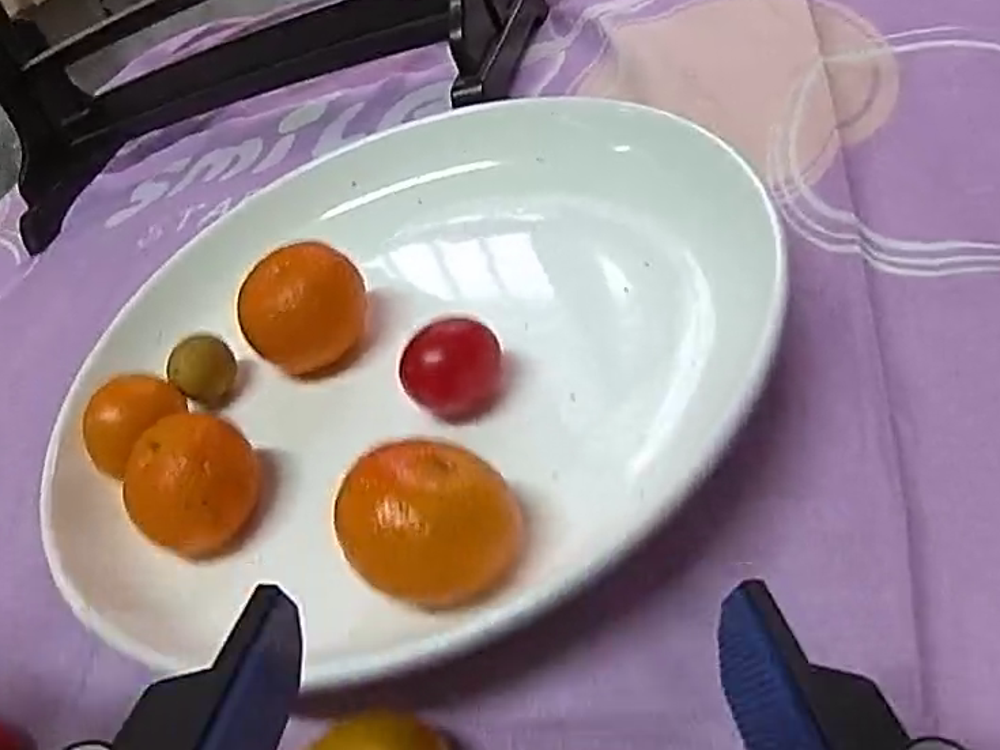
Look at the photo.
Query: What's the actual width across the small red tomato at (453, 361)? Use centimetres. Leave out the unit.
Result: 3.0
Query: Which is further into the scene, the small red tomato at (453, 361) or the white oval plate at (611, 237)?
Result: white oval plate
